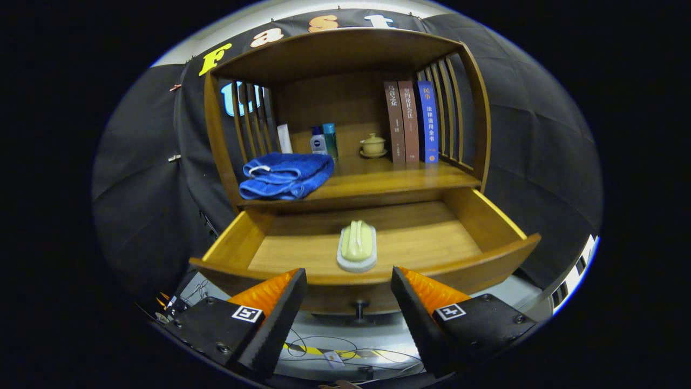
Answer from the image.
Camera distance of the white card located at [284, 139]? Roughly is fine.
The depth is 503mm.

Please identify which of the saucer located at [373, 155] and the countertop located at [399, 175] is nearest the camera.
The countertop is in front.

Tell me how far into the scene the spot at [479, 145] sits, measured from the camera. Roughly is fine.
Depth: 264mm.

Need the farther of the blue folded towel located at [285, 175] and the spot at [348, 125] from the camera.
That's the spot at [348, 125].

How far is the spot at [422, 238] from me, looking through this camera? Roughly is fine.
Maybe 335mm.

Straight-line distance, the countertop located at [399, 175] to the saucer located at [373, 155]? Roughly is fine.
Around 178mm, point to point.

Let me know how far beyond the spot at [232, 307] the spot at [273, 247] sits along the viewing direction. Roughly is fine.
About 307mm.

